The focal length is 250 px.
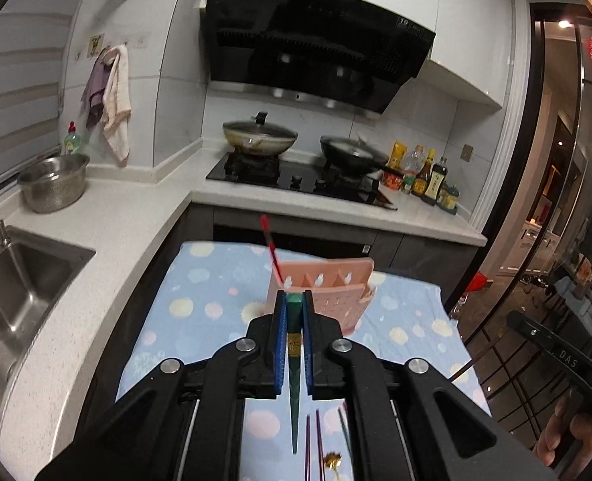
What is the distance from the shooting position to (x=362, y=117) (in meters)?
1.190

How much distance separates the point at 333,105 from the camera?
1095 millimetres

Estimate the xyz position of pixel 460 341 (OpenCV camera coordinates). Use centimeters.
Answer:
(41.2, 25.6, 48.1)

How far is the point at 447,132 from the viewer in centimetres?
124.5

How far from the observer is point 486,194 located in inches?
37.48

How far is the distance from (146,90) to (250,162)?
0.528 m

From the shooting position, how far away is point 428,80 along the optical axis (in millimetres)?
1012

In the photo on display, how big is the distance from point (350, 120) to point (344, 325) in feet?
3.697

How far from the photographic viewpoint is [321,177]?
1111 millimetres

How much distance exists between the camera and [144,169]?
67.6cm

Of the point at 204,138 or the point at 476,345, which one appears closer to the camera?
the point at 204,138

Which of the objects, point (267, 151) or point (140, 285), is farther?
point (267, 151)

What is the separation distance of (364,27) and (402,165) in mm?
851

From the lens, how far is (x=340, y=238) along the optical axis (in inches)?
35.12

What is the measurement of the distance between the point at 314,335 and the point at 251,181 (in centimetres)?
84.8

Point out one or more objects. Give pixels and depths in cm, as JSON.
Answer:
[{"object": "spotted tablecloth", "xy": [197, 293], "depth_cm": 45.8}]

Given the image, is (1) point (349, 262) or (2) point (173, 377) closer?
(2) point (173, 377)

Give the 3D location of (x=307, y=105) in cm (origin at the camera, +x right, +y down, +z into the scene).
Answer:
(6.3, -69.9, 114.2)
